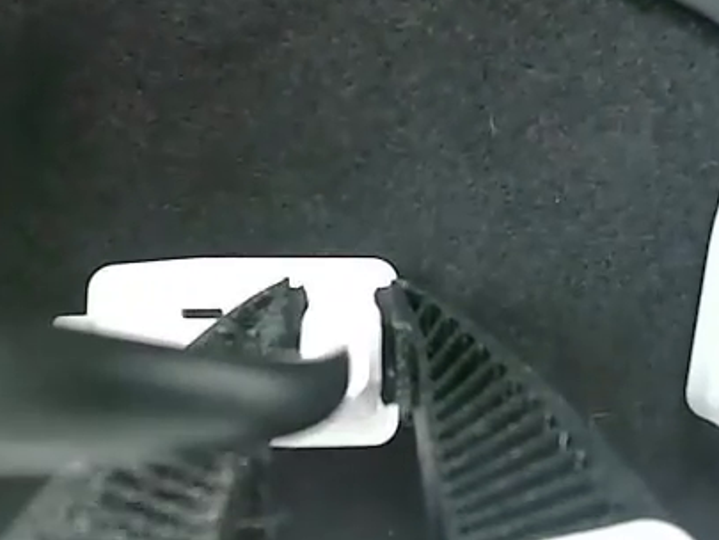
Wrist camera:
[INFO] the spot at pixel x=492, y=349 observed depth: 11.4 centimeters
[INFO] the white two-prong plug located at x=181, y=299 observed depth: 14.0 centimeters
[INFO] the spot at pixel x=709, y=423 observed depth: 14.8 centimeters
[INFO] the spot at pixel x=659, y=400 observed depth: 14.7 centimeters
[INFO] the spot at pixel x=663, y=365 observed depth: 14.7 centimeters
